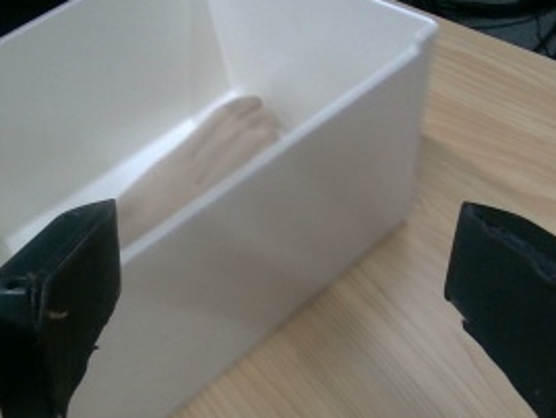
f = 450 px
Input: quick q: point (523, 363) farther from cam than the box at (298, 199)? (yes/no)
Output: no
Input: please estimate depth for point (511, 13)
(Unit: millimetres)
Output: Point (511, 13) sits about 1397 mm away.
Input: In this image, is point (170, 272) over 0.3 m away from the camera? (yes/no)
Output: no
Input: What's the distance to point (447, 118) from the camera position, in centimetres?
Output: Somewhere near 37.2 cm.
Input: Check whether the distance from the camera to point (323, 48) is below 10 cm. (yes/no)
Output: no
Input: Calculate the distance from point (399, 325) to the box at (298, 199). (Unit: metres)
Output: Best guess: 0.118 m.
